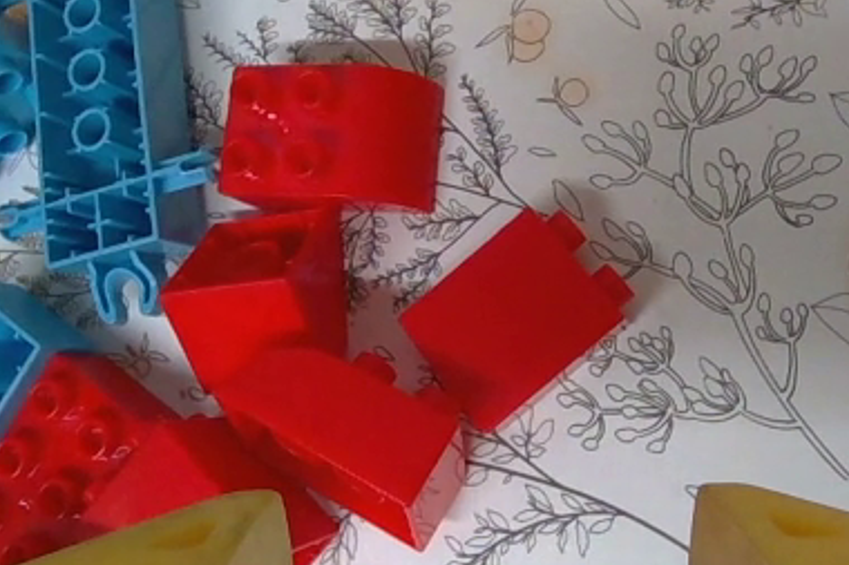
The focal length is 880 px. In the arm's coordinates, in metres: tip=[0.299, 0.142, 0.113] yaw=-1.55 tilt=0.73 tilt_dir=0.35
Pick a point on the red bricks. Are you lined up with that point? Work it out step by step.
Red bricks: at (320, 311)
Spot straight below the gripper: (615, 469)
Offset right in the picture ≈ -0.061 m
Offset up in the picture ≈ 0.035 m
Picture right, in the arm's axes = (cos(yaw), sin(yaw)) = (cos(-1.55), sin(-1.55)) = (0.021, -1.000)
Picture up, in the arm's axes = (-sin(yaw), cos(yaw)) = (1.000, 0.021)
Move = offset right × picture right + offset up × picture up = -0.061 × (0.021, -1.000) + 0.035 × (1.000, 0.021) = (0.034, 0.062) m
Goal = tip + move = (0.299, 0.142) + (0.034, 0.062) = (0.333, 0.204) m
Length of the move = √(0.034² + 0.062²) = 0.071 m
Lined up (within 0.02 m)? 0.071 ≥ 0.02, so no
